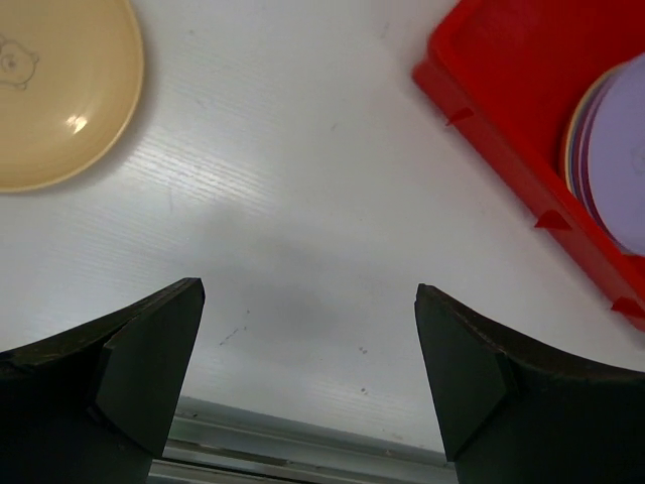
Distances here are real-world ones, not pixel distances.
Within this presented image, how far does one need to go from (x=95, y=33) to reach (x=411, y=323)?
36.8 cm

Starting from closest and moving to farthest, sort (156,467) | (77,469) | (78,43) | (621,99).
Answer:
(77,469) < (78,43) < (156,467) < (621,99)

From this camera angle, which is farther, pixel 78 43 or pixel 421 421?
pixel 421 421

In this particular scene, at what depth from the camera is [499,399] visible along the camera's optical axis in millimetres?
78

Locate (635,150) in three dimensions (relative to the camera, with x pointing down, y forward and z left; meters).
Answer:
(-0.096, 0.395, -0.316)

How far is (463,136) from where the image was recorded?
38.7 cm

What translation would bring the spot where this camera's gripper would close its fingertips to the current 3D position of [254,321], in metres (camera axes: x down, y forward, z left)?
(0.051, 0.206, 0.055)

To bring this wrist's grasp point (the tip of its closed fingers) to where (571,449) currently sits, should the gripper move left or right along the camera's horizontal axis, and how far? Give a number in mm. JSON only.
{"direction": "right", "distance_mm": 44}

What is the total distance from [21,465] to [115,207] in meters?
0.289

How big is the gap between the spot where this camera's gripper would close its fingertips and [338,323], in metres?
0.233

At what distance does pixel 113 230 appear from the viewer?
0.322 metres

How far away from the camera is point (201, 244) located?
339 mm

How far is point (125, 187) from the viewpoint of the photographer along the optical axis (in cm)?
32.1

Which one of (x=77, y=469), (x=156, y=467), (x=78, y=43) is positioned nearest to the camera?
(x=77, y=469)

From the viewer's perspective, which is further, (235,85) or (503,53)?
(503,53)

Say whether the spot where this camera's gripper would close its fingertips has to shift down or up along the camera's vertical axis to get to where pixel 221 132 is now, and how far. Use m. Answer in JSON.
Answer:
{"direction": "up", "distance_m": 0.112}

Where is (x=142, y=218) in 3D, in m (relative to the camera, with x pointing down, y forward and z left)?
(-0.023, 0.326, 0.149)

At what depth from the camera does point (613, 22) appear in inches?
16.41

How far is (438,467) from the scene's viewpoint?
421 mm

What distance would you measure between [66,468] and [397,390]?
358 millimetres

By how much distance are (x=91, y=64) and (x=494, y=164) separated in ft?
1.194

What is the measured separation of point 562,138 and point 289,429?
0.394 m

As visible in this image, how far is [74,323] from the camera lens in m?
0.322

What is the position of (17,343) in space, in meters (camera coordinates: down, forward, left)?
(0.078, 0.314, 0.244)

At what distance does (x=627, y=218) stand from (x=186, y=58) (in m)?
0.447

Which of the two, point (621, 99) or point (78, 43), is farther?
point (621, 99)

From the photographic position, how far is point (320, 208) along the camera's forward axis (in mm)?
360
